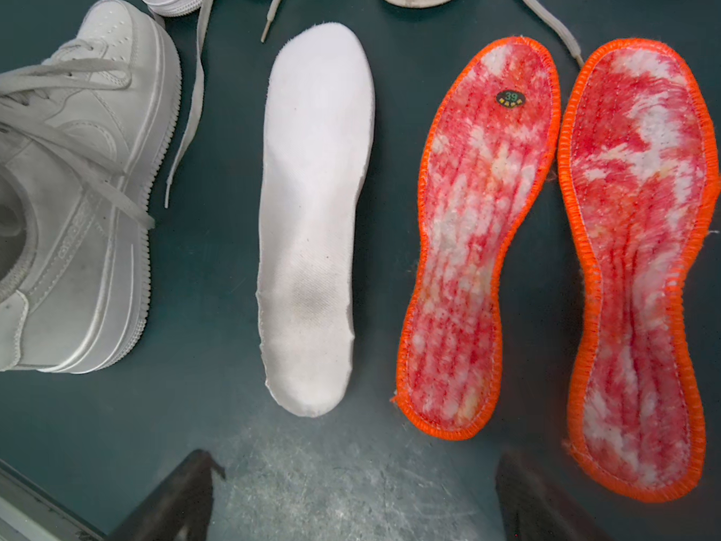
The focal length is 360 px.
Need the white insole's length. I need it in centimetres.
roughly 26.2 cm
